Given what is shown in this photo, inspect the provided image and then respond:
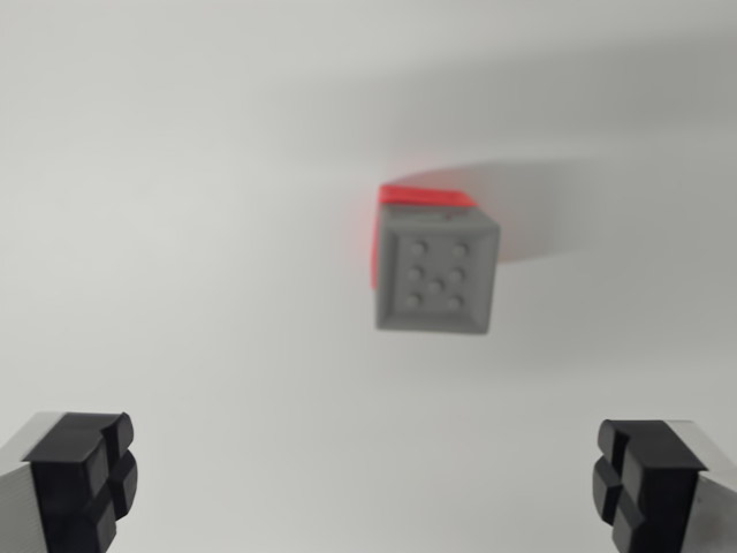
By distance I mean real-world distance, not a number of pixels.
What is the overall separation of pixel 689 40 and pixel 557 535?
34.5cm

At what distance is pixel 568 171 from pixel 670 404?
0.181 m

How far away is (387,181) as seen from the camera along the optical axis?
36.8 cm

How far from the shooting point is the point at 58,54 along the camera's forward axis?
347 mm

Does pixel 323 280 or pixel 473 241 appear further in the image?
pixel 323 280

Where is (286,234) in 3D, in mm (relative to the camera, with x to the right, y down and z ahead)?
(-59, -28, 375)

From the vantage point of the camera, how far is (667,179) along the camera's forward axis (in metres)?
0.370

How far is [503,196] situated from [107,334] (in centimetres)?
27.6

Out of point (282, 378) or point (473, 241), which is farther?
point (282, 378)

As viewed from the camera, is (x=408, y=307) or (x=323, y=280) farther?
(x=323, y=280)

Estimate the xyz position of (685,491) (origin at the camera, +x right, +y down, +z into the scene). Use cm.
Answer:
(4.8, 3.3, 9.1)

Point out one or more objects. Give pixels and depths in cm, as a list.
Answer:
- grey cube (434, 273): 27.7 cm
- red cube (420, 197): 34.0 cm

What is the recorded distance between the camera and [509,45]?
0.349 metres

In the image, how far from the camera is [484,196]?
0.371 m

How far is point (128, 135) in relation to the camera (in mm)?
359

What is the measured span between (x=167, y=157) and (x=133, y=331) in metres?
0.118

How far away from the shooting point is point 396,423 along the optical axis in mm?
409

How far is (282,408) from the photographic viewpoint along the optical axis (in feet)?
1.331
